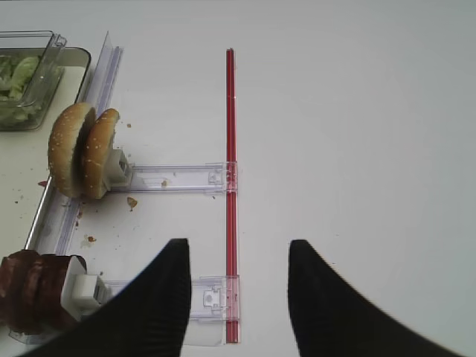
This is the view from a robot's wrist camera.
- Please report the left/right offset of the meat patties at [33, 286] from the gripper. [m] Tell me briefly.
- Measured left/right from the fingertips, the meat patties at [33, 286] sits 0.132 m left.
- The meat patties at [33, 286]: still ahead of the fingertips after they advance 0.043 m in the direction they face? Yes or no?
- Yes
